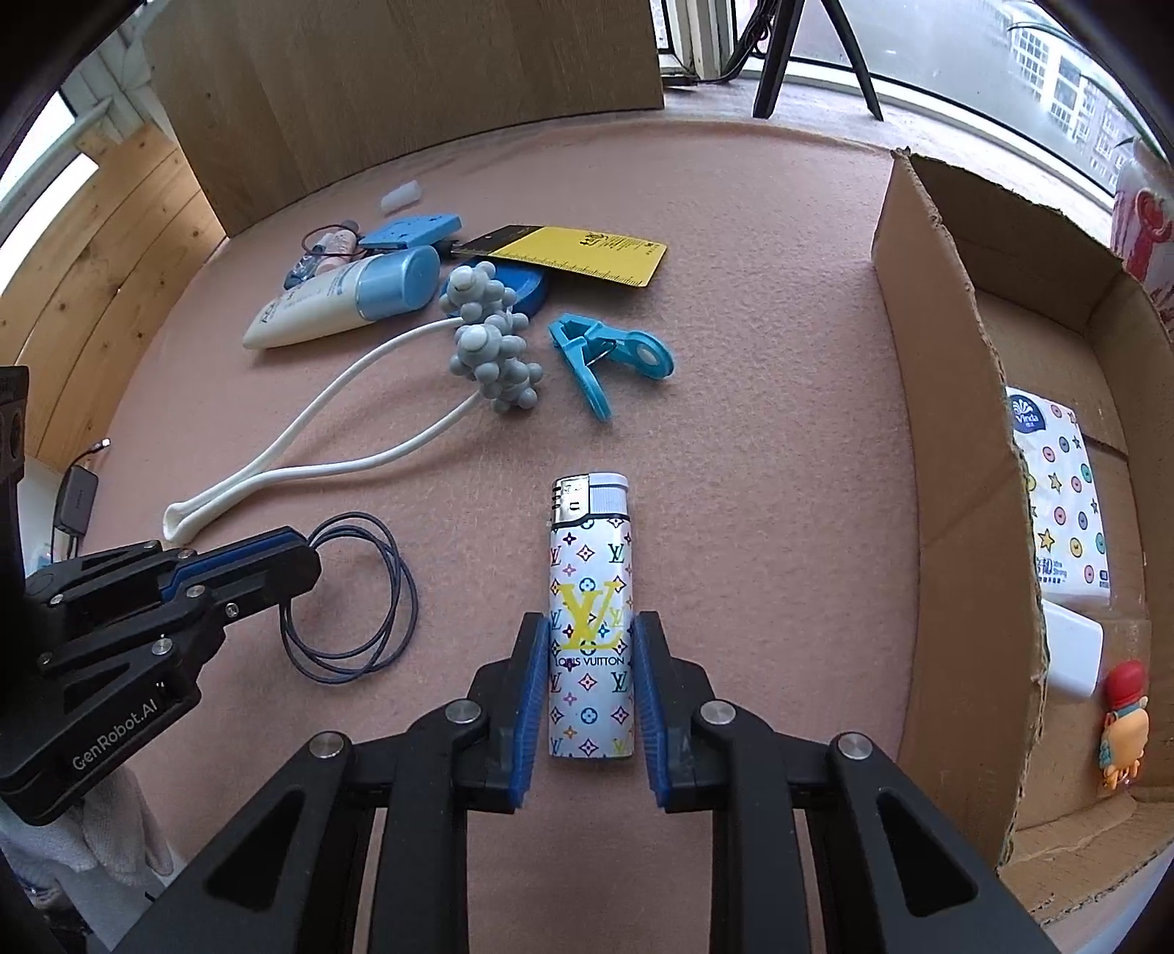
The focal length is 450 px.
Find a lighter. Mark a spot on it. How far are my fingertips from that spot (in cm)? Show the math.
Where the fingertips would meet: pixel (592, 634), depth ~ 12.9 cm
Lighter: pixel (593, 720), depth ~ 10.7 cm
Ahead = object depth - fingertip depth = 10.7 - 12.9 = -2.2 cm
Right of the fingertips ~ 0.0 cm
Down from the fingertips ~ 1.7 cm
Straight-line distance = sqrt(ahead**2 + right**2 + down**2) = sqrt((-2.2)**2 + 0.0**2 + 1.7**2) = 2.8 cm
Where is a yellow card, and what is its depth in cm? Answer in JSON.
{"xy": [625, 260], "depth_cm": 17.2}
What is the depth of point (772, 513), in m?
0.133
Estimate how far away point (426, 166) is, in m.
0.277
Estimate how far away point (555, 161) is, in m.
0.233
